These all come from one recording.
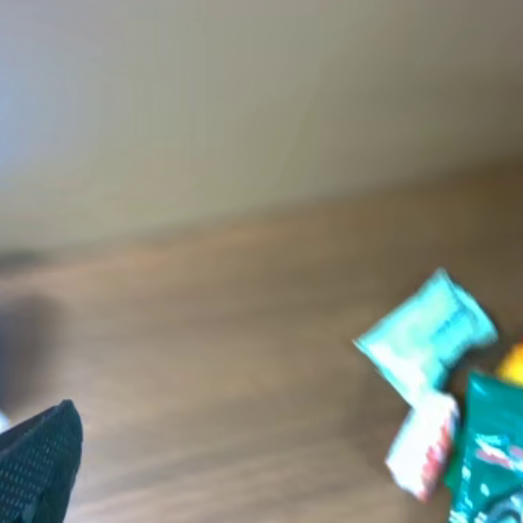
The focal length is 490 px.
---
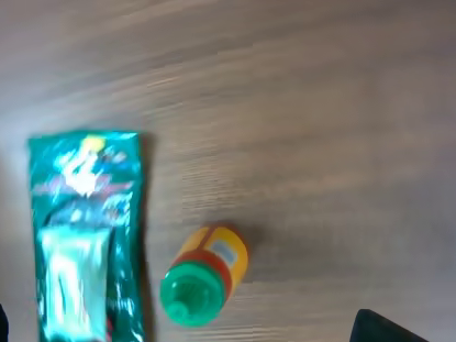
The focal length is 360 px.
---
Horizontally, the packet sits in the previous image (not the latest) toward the right.
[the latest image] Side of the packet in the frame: left.
